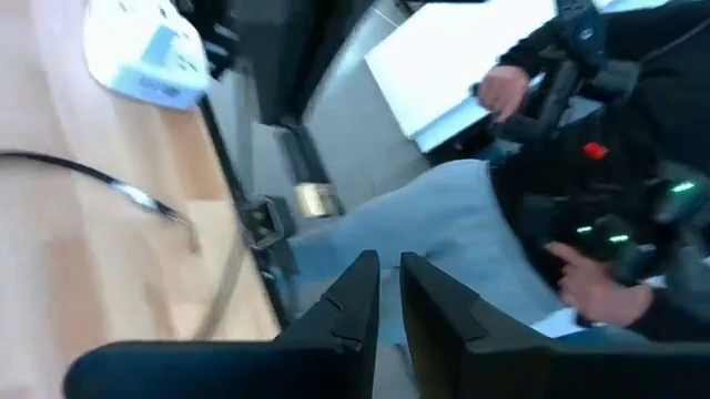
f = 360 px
The gripper's remaining advance to be level with the white power strip is 26 centimeters.
Seen from the wrist camera, the white power strip is offset from the fingertips by 21 centimeters to the left.
